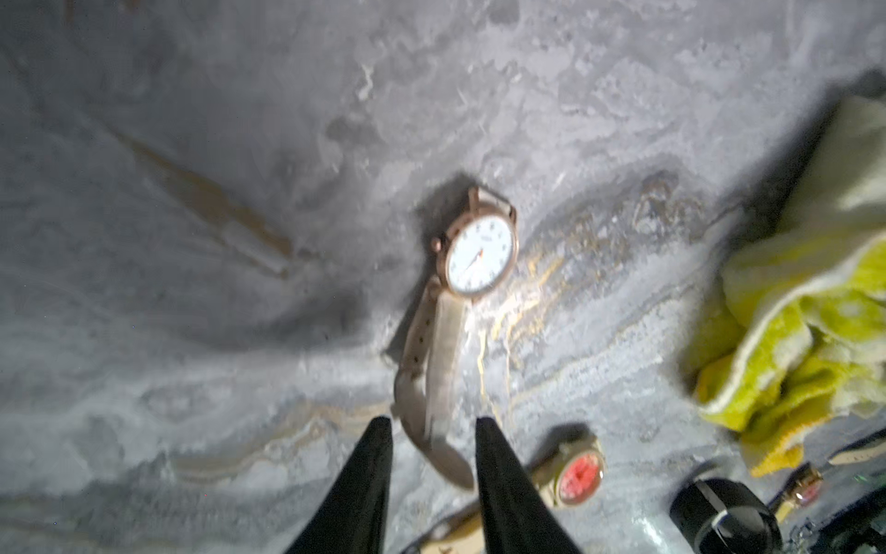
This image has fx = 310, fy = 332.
How far does the arm still need to advance before the fingertips are even with the red-dial watch at (580, 475)? Answer in a sentence.
Answer:
That'd be 3.3 cm.
Say the move that gets the fingers lined up with the red-dial watch at (580, 475). Answer in a sentence.
Answer:
Move the gripper 7.4 cm to the right and 7.5 cm down.
Give the along-axis distance from the fingertip plane to the white-dial watch at (482, 254). Answer in a sentence.
Answer:
That'd be 3.4 cm.
Up or down, in the image from the gripper's camera, to point the fingers at the white-dial watch at (482, 254)? Tell me briefly.
Answer:
Up, toward the white-dial watch at (482, 254).
Q: lateral offset of the white-dial watch at (482, 254) from the end effector's fingertips. Tell me briefly.
Answer:
Approximately 1.6 cm to the right.
